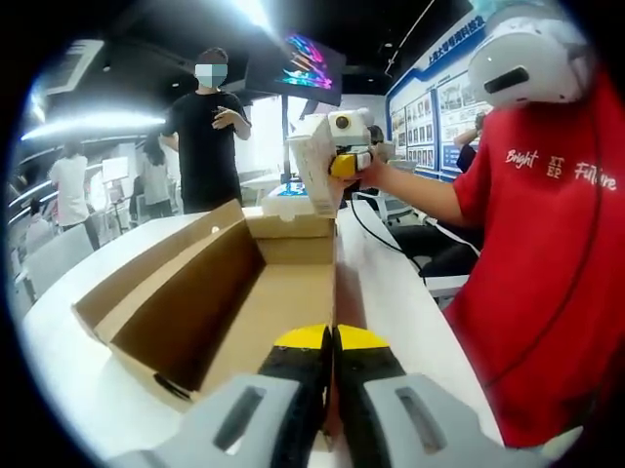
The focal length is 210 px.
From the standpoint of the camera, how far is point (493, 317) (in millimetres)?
160

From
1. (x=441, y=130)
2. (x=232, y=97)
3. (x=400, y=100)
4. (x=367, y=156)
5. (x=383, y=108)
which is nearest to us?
(x=367, y=156)

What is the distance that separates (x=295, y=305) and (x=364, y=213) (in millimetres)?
476

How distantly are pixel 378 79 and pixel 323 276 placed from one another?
14.967ft

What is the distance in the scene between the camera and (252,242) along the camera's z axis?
0.32 metres

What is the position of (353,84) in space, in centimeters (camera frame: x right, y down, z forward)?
(57.1, -321.2, 340.7)

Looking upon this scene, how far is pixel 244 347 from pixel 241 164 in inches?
184.70

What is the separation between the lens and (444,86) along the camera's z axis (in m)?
1.51

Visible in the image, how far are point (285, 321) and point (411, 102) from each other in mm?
3477

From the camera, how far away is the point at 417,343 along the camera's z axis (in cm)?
18.8

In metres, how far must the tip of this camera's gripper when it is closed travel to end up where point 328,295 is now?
0.14

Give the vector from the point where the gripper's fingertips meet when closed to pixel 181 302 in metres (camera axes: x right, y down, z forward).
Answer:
(-0.133, 0.011, 0.026)

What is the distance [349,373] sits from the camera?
6.7cm

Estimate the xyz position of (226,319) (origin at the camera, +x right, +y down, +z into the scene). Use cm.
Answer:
(-12.0, 9.9, 21.2)

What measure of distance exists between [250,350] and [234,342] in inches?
0.84

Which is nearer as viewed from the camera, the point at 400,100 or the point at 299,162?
the point at 299,162

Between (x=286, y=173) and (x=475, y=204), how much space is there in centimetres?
86.0

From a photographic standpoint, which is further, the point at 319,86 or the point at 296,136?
the point at 319,86

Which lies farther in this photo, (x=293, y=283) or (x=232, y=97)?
(x=232, y=97)

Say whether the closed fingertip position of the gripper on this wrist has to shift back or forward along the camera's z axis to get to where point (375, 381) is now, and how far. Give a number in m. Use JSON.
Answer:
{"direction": "back", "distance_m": 0.068}

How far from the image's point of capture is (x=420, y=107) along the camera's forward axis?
2.27 m

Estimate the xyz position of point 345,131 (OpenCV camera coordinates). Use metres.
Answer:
(0.031, -0.172, 0.300)

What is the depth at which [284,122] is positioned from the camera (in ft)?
2.94

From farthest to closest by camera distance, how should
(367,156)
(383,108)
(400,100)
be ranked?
(383,108)
(400,100)
(367,156)

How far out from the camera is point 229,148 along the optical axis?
3.048 feet

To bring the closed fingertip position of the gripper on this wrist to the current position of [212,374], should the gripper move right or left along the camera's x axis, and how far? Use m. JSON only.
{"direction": "left", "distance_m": 0.104}

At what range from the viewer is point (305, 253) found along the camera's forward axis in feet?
1.09
